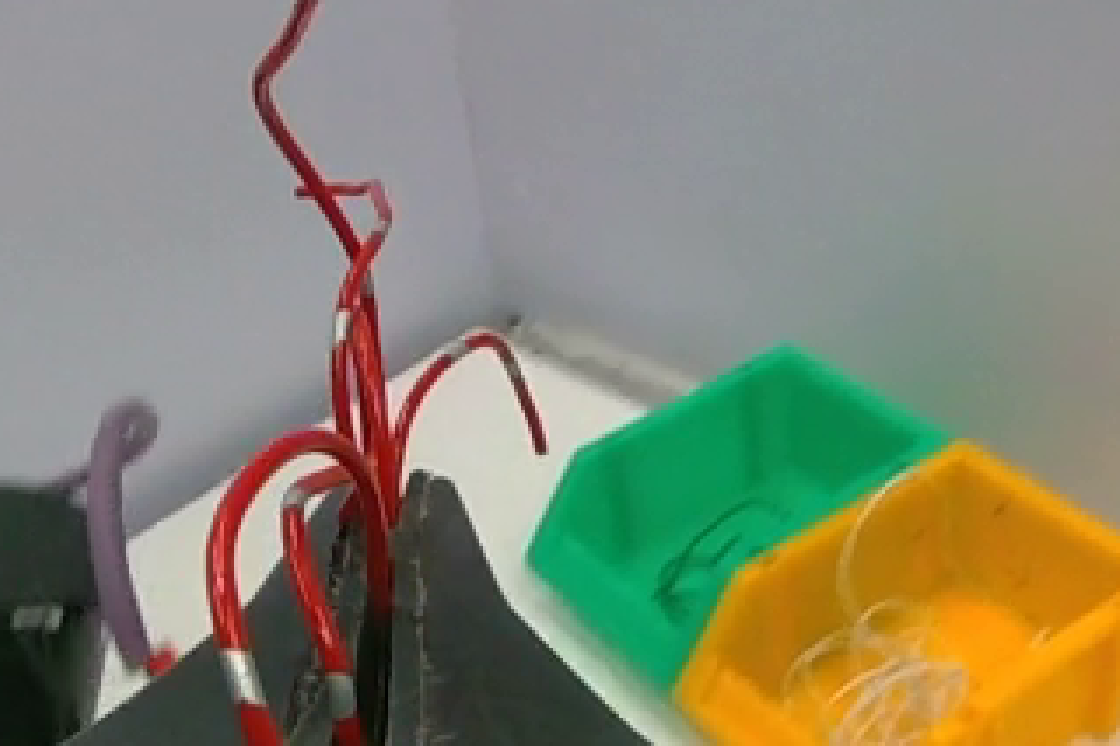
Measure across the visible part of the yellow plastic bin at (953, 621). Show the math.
Real size ≈ 16.0 cm
Edges: (771, 554), (1105, 738)
Size in pixels = √((1105 - 771)² + (738 - 554)²) = 381 px
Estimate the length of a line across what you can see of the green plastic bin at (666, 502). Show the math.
Real size ≈ 18.1 cm
Edges: (579, 609), (840, 375)
Size in pixels = √((840 - 579)² + (609 - 375)²) = 351 px
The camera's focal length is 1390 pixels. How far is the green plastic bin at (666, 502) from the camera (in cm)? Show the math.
Distance = focal length · real size / size in pixels = 1390 · 18.1 / 351 = 71.7 cm
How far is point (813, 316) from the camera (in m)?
0.772
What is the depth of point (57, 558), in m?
0.342
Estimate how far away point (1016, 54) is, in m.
0.598
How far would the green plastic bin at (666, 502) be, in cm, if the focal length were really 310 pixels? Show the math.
Distance = focal length · real size / size in pixels = 310 · 18.1 / 351 = 16.0 cm
